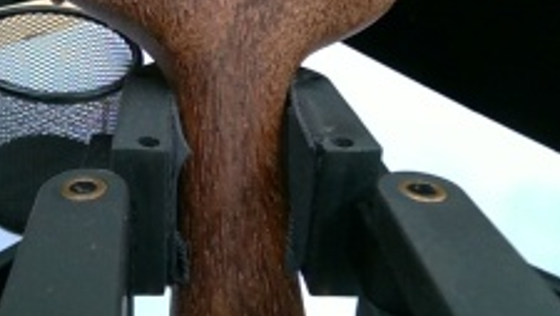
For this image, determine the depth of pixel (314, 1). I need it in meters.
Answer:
0.088
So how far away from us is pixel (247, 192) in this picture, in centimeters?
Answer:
8.3
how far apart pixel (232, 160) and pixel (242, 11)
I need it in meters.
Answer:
0.024
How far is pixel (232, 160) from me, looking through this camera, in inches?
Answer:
3.3
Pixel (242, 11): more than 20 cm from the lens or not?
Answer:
No.
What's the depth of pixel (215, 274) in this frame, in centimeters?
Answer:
8.2
